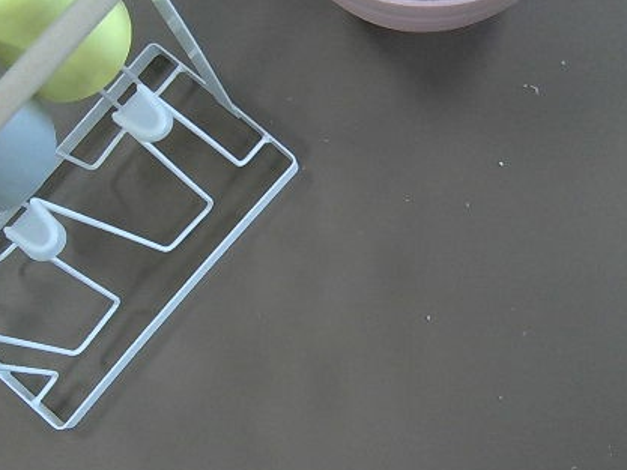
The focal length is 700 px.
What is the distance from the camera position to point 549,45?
47.6 cm

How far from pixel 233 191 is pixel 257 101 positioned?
0.215 ft

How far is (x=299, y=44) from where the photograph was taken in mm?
497

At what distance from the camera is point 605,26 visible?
0.475 meters

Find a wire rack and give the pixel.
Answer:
(59, 262)

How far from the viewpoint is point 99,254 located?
0.481m

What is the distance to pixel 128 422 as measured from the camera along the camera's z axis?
17.81 inches

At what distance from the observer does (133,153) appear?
0.495 meters

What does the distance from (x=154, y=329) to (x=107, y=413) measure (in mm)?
62

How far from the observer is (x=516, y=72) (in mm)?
475

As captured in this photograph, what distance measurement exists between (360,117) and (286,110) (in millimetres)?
51

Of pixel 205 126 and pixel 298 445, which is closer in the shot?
pixel 298 445

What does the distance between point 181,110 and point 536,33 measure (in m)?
0.249

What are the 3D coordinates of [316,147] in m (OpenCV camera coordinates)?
(0.002, -0.059, 0.479)

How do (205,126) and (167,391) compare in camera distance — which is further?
(205,126)

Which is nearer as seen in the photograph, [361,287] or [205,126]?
[361,287]

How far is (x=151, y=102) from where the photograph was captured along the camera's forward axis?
1.068 ft

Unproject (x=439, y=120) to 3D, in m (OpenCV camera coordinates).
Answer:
(0.085, -0.077, 0.473)
